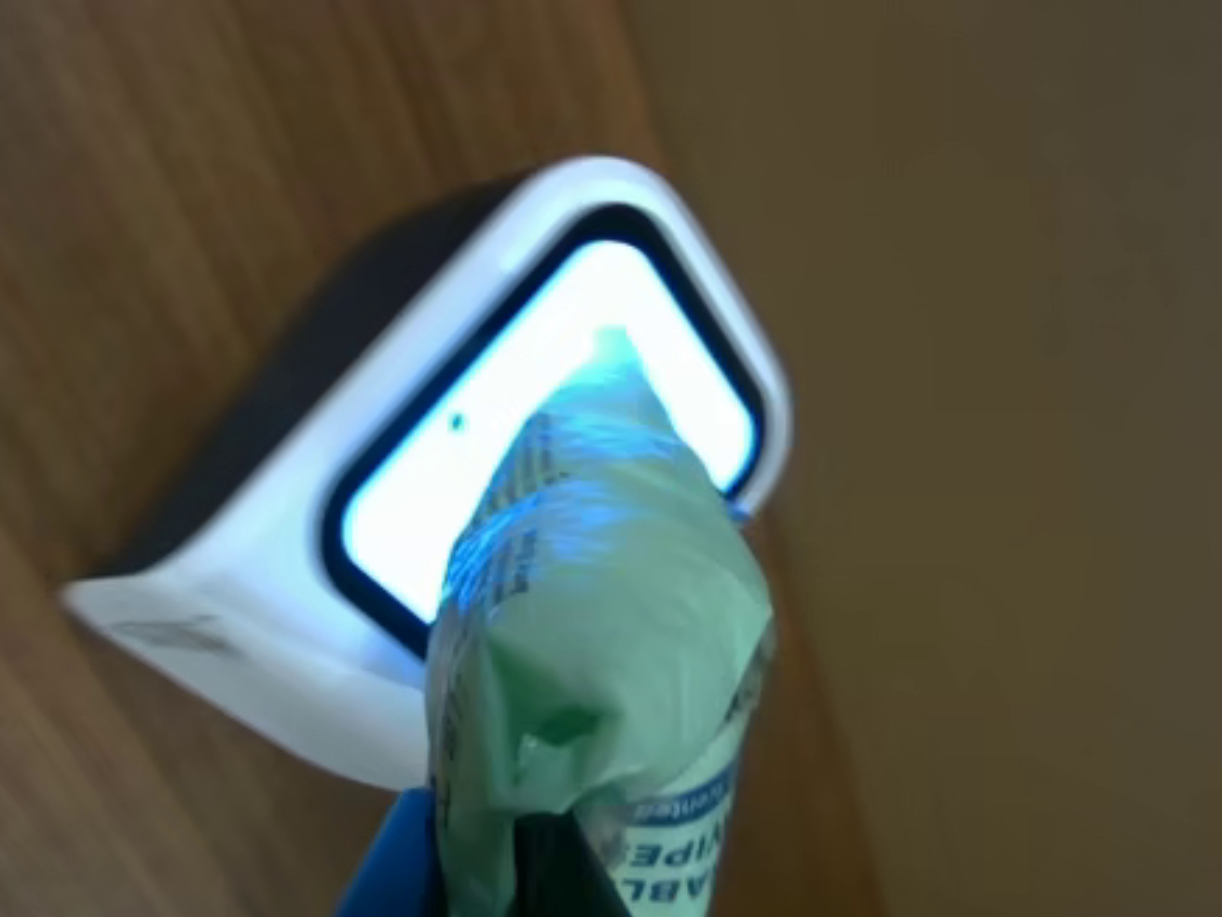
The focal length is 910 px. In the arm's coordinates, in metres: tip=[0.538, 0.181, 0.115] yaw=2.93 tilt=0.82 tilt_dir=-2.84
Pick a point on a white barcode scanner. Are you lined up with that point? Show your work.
White barcode scanner: at (264, 596)
Where the gripper would land if lowered vertically: (73, 638)
Offset right in the image ≈ 0.011 m
Offset up in the image ≈ 0.016 m
Image right, in the arm's axes = (cos(yaw), sin(yaw)) = (cos(2.93), sin(2.93)) = (-0.978, 0.210)
Image up, in the arm's axes = (-sin(yaw), cos(yaw)) = (-0.210, -0.978)
Move = offset right × image right + offset up × image up = 0.011 × (-0.978, 0.210) + 0.016 × (-0.210, -0.978) = (-0.014, -0.013) m
Target = tip + move = (0.538, 0.181) + (-0.014, -0.013) = (0.524, 0.168) m
Length of the move = √((-0.014)² + (-0.013)²) = 0.019 m
Lined up (within 0.02 m)? 0.019 < 0.02, so yes
